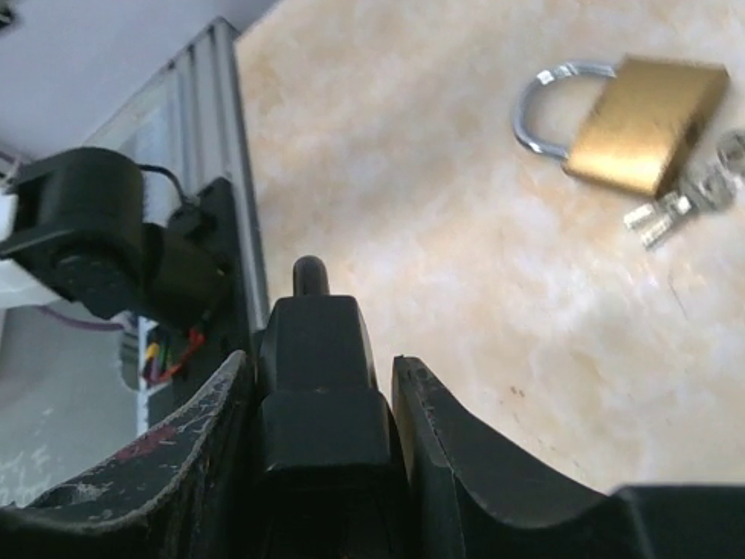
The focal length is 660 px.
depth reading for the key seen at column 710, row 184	0.289 m.
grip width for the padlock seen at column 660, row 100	0.066 m.
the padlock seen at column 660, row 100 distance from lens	0.301 m.
